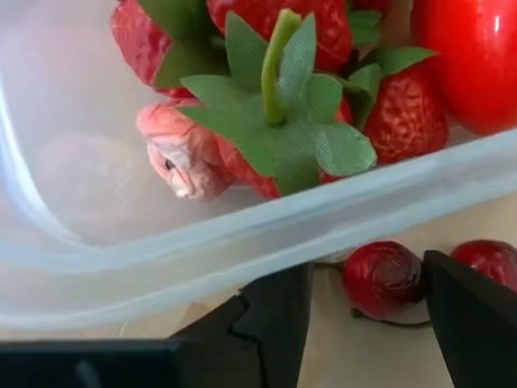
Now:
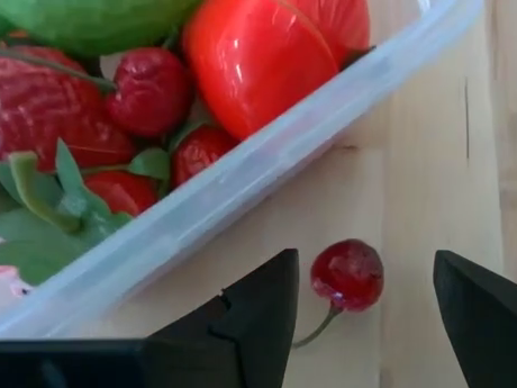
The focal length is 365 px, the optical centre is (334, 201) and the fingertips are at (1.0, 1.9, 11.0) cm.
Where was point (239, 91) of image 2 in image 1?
[491, 46]
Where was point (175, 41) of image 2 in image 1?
out of view
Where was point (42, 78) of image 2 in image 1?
out of view
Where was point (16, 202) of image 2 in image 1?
[225, 67]
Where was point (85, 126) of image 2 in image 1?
[324, 11]
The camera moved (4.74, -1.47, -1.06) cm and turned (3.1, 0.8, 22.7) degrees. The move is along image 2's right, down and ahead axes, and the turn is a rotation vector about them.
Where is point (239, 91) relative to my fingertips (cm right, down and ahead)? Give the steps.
Match in image 1: (491, 46)
Lens distortion: small
With the camera's turn undone = (491, 46) rotated by (-3.1, -0.8, -22.7) degrees = (415, 23)
Shift in x = 415 - 239 = 176 px
Pixels from centre = 415 - 334 = 81 px
Depth = (focal length * move right - pixels from centre * move ahead) / shift = (365 * 4.74 - 81 * (-1.06)) / 176 = (1730.1 - (-85.86)) / 176 = 1815.96 / 176 = 10.3 cm
Right of the camera = (x - centre x) * depth / focal length = (239 - 334) * 10.3 / 365 = -2.7 cm
Down from the camera = (y - centre y) * depth / focal length = (91 - 201) * 10.3 / 365 = -3.1 cm
From the fingertips = (right, down, depth) - fingertips = (-2.7, -3.1, 10.3) - (1.0, 1.9, 11.0) = (-3.7, -5.0, -0.7) cm
Would the fingertips close on that exact spot? no
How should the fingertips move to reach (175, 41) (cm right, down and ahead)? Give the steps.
Match in image 1: out of view, so can't triangulate
Depth ≈ 10.7 cm
Right of the camera = (x - centre x) * depth / focal length = (175 - 334) * 10.7 / 365 = -4.7 cm
Down from the camera = (y - centre y) * depth / focal length = (41 - 201) * 10.7 / 365 = -4.7 cm
From the fingertips = (right, down, depth) - fingertips = (-4.7, -4.7, 10.7) - (1.0, 1.9, 11.0) = (-5.7, -6.6, -0.3) cm
Would the fingertips close on that exact spot? no
